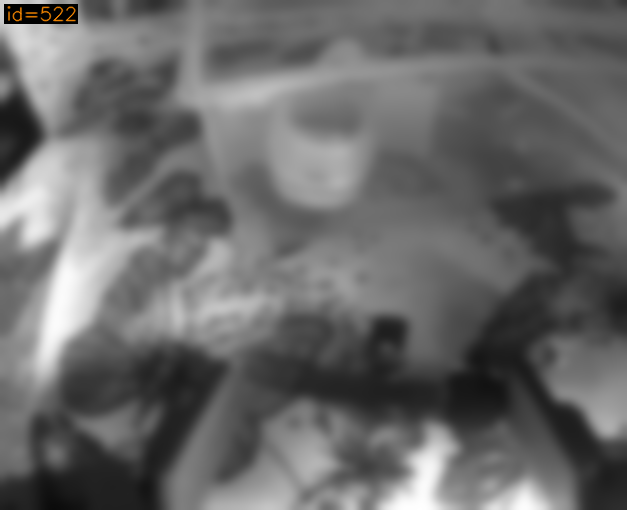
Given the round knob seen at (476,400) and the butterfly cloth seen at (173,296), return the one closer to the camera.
The round knob
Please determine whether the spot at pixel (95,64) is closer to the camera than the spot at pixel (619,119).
No
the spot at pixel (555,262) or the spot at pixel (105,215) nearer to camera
The spot at pixel (555,262)
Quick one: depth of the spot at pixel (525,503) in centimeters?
9.2cm
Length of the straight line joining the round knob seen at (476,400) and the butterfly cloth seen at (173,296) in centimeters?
10.7cm
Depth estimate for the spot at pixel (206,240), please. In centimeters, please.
15.8cm
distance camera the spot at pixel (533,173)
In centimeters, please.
15.6cm
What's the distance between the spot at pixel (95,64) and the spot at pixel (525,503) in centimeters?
32.4cm
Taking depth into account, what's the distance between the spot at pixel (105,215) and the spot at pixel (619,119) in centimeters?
23.5cm
